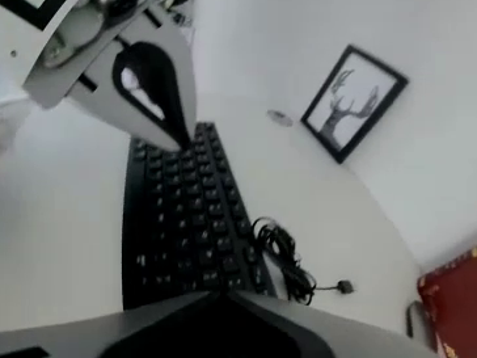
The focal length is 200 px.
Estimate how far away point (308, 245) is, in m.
0.23
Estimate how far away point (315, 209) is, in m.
0.27
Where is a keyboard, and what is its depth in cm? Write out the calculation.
Position in the image: (186, 213)
Opposite edges: (123, 219), (244, 207)
Size in pixels = √((244 - 123)² + (219 - 207)²) = 122 px
True size ≈ 11.9 cm
Distance from the camera = focal length × true size / size in pixels = 200 × 11.9 / 122 = 19.5 cm
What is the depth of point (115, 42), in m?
0.10
